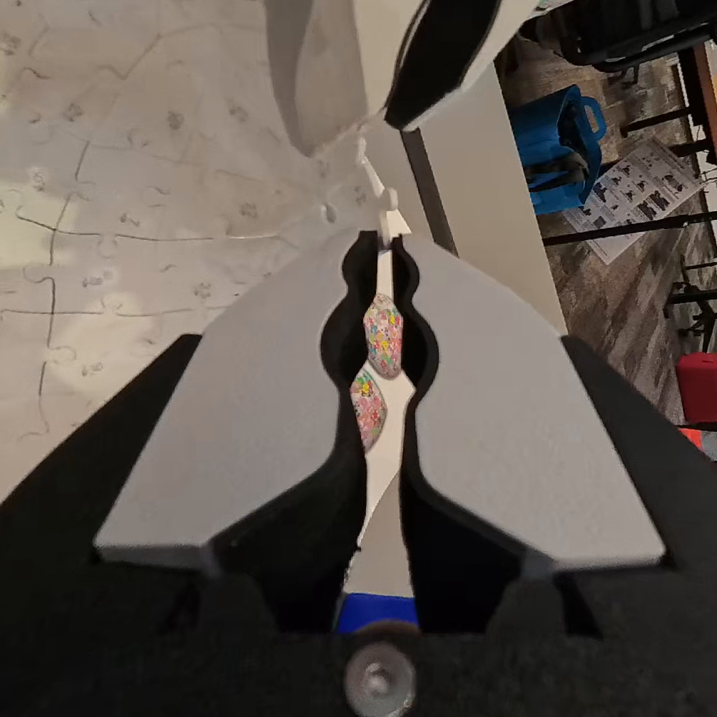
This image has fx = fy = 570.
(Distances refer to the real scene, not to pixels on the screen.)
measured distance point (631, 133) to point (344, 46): 442 cm
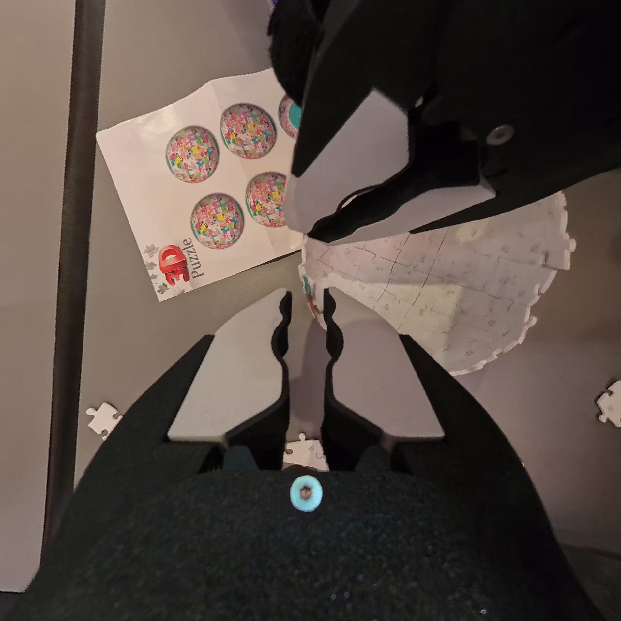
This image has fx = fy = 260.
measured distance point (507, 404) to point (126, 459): 27 cm
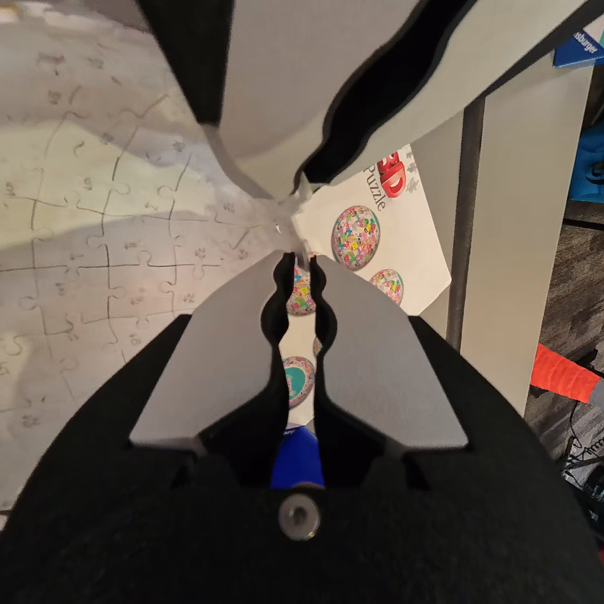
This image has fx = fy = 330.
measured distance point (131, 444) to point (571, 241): 229 cm
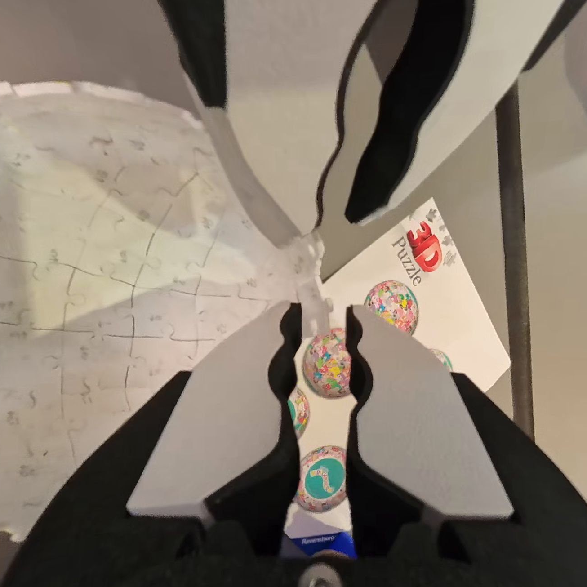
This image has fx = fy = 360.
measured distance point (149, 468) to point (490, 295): 27 cm
